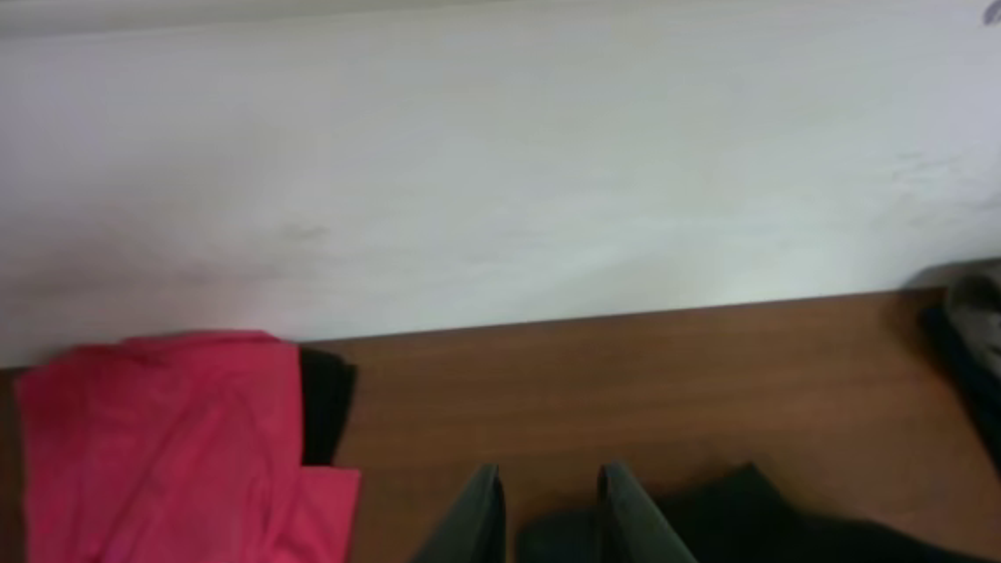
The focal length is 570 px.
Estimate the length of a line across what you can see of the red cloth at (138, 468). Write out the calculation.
True size ≈ 27.0 cm
Edges: (27, 468), (308, 468)
Apparent size = 308 − 27 = 281 px
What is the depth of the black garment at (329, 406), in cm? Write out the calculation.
True size ≈ 4.5 cm
Edges: (302, 406), (348, 406)
Apparent size = 348 − 302 = 46 px
Distance = focal length × true size ÷ apparent size = 570 × 4.5 ÷ 46 = 55.8 cm
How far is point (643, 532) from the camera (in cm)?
7.0
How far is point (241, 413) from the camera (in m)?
0.553
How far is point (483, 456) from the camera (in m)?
0.547
